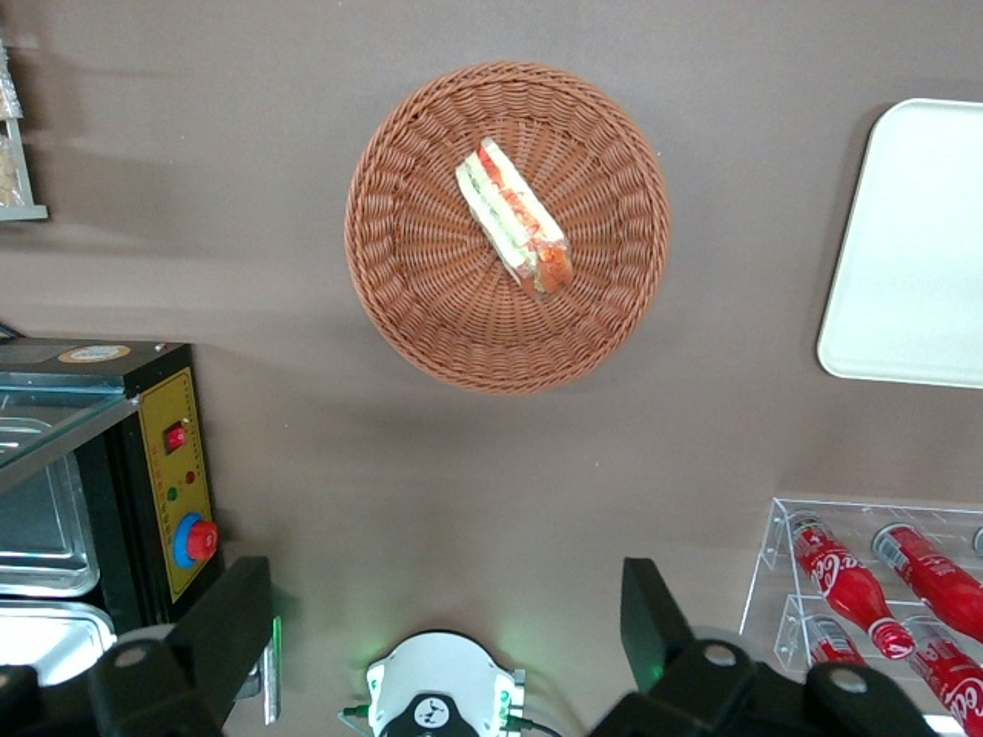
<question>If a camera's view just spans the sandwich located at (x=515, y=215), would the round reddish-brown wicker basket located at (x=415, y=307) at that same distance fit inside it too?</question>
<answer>no</answer>
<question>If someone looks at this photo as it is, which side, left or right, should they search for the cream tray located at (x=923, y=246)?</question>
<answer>right</answer>
